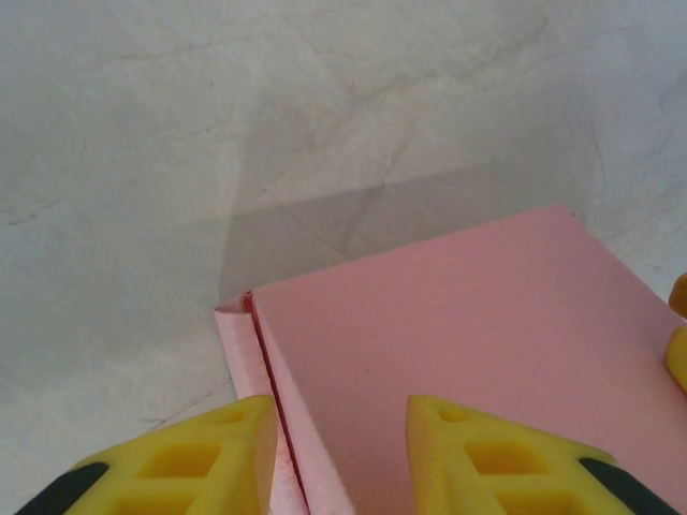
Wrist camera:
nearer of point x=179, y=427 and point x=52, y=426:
Point x=179, y=427
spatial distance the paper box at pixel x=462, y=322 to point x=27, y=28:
17.0 centimeters
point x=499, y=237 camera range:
15.7 centimeters
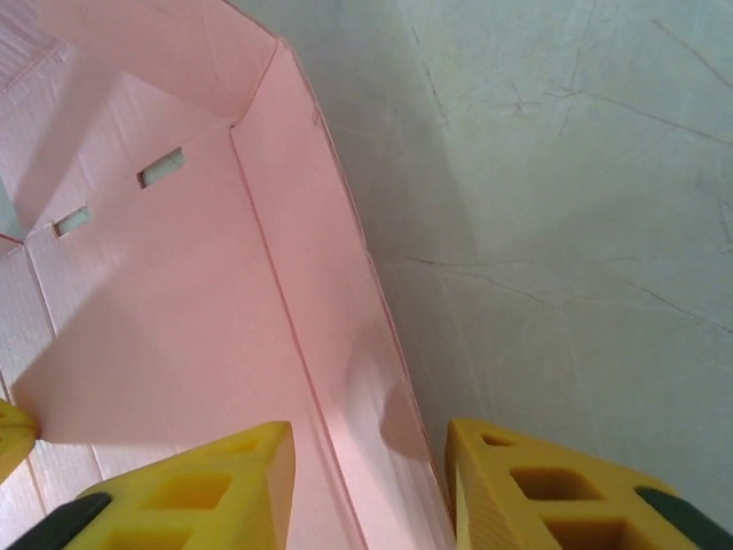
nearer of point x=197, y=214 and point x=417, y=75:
Point x=417, y=75
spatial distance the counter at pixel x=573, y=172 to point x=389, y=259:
4.3 centimeters
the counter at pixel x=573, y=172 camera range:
8.8 centimeters
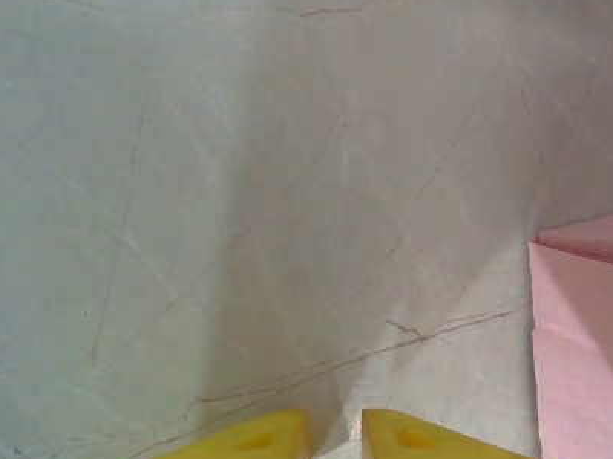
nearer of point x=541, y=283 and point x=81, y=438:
Point x=81, y=438
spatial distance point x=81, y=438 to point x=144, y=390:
1.0 centimeters
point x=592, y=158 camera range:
10.7 centimeters
